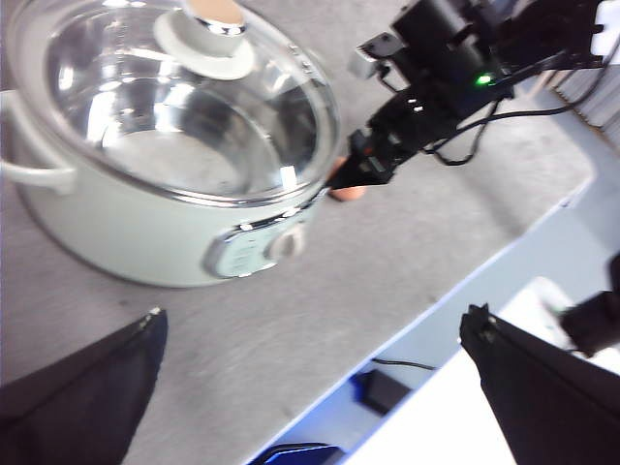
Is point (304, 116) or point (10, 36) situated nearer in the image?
point (10, 36)

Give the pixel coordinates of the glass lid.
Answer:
(185, 108)

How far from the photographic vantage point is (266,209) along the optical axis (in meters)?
0.31

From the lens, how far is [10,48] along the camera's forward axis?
278mm

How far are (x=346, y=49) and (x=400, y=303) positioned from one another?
1.504 ft

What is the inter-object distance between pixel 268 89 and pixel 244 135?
5.7 centimetres

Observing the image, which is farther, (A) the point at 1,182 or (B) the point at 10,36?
(A) the point at 1,182

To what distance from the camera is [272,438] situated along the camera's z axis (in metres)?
0.35

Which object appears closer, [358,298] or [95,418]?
[95,418]

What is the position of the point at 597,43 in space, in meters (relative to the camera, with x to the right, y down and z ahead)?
(0.205, -0.139, 0.323)

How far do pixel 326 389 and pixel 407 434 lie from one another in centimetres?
9.0

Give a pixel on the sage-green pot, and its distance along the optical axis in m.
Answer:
(146,243), 0.309 m

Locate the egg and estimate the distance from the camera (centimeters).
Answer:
(348,190), 51.7 centimeters

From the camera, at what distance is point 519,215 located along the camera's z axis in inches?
26.47

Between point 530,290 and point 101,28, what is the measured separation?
0.56 metres

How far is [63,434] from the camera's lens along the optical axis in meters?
0.09

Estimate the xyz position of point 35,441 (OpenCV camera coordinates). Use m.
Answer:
(-0.050, 0.037, 0.078)

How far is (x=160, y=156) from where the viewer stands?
441mm

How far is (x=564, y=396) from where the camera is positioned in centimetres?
8.9

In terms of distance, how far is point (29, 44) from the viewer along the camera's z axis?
0.955ft
